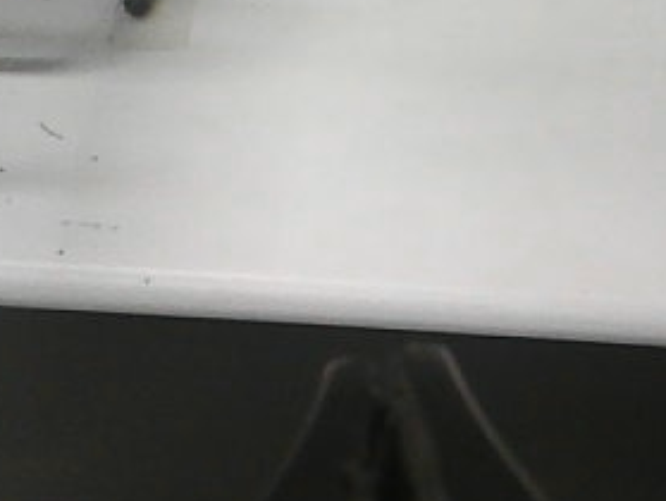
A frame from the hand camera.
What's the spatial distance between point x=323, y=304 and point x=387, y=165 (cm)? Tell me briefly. About 5.6 cm, straight-line.
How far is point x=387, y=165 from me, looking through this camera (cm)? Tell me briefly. 41.7 cm from the camera.
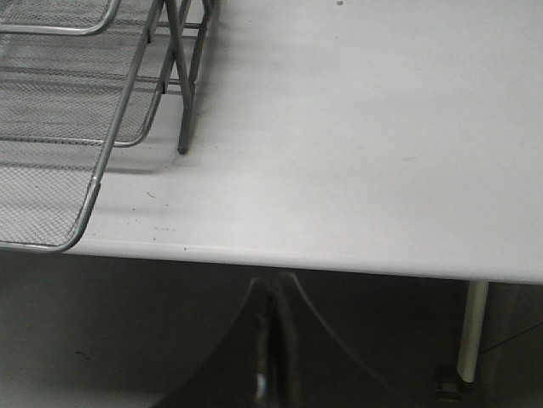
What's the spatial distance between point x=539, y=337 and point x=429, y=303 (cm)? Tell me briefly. About 28.4 cm, straight-line.
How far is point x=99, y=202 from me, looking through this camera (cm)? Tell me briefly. 42.2 cm from the camera.
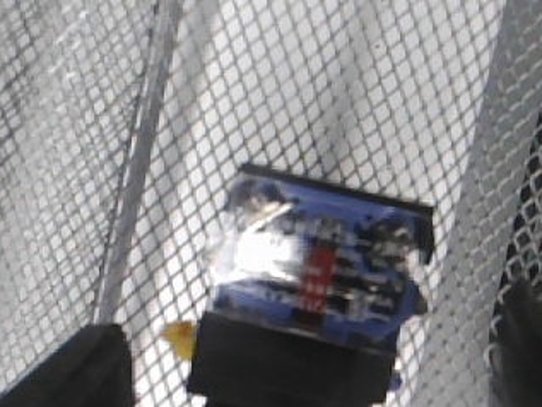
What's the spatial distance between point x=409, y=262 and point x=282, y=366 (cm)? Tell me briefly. About 2.7 cm, straight-line.
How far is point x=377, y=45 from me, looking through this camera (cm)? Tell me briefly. 24.8 cm from the camera.
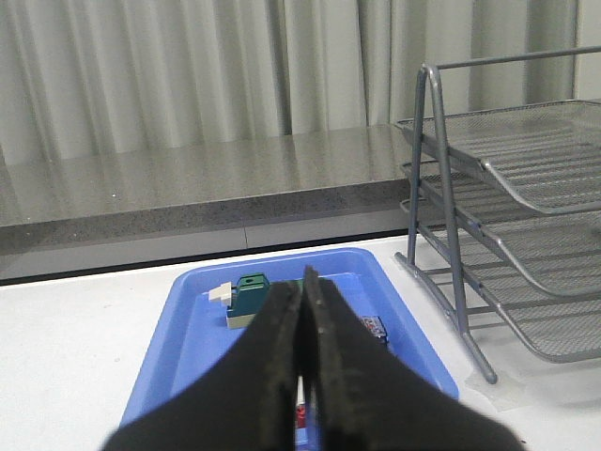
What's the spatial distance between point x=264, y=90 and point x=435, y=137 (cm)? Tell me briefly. About 87.5 cm, straight-line.
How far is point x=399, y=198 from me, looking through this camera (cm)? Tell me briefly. 73.6 cm from the camera.
